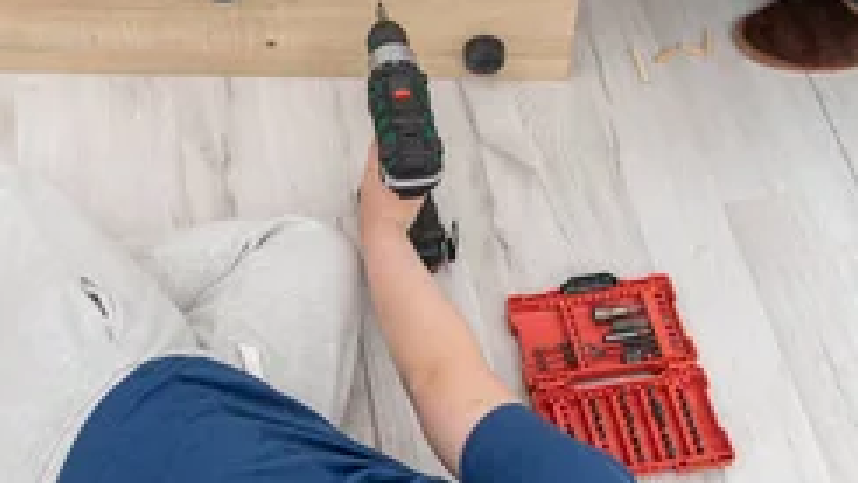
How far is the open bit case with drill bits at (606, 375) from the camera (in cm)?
125.4
